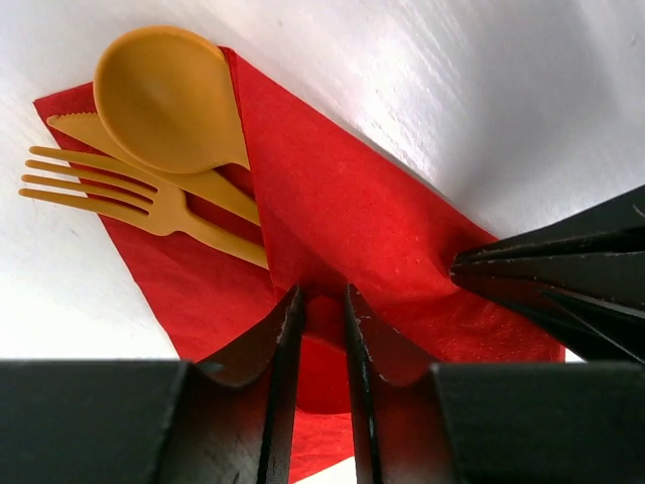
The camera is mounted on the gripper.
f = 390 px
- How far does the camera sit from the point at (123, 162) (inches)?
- 4.8 in
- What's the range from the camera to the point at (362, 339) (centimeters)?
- 9.2 cm
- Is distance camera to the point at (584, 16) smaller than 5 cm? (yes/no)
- no
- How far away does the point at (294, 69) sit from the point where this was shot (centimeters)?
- 12.3 cm
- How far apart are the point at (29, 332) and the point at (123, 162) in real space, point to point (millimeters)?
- 98 mm
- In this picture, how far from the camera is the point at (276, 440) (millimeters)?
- 83 mm
